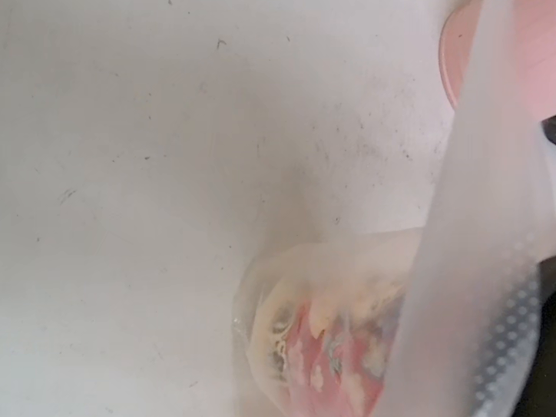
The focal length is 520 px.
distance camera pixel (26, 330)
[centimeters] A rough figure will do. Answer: 23 centimeters
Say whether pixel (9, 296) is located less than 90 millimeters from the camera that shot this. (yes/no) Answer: No
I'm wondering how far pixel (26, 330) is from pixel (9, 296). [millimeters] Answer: 15 millimeters
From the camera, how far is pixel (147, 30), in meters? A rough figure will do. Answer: 0.28 meters
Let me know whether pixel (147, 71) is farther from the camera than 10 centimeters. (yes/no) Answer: Yes
